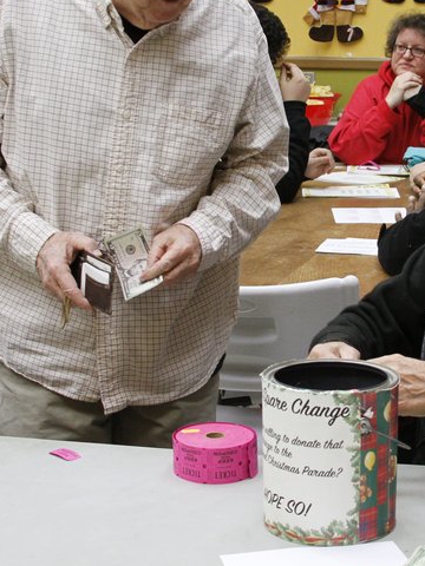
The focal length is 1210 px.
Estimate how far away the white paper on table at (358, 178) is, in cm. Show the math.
Opposite edges: (312, 180), (405, 178)
Real size: about 37.7 cm
Size in pixels = sqrt((405 - 312)^2 + (180 - 178)^2) = 93 px
Distance from the camera = focal length * real size / size in pixels = 1210 * 37.7 / 93 = 490.5 cm
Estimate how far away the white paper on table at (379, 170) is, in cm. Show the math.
Opposite edges: (346, 172), (408, 170)
Real size: about 26.9 cm
Size in pixels = sqrt((408 - 346)^2 + (172 - 170)^2) = 62 px
Distance from the camera = focal length * real size / size in pixels = 1210 * 26.9 / 62 = 525.0 cm
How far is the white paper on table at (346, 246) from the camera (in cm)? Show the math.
Opposite edges: (317, 246), (377, 249)
Real size: about 16.9 cm
Size in pixels = sqrt((377 - 317)^2 + (249 - 246)^2) = 60 px
Distance from the camera = focal length * real size / size in pixels = 1210 * 16.9 / 60 = 340.8 cm
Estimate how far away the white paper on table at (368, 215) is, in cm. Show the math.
Opposite edges: (331, 215), (406, 215)
Real size: about 24.1 cm
Size in pixels = 406 - 331 = 75 px
Distance from the camera = focal length * real size / size in pixels = 1210 * 24.1 / 75 = 388.8 cm
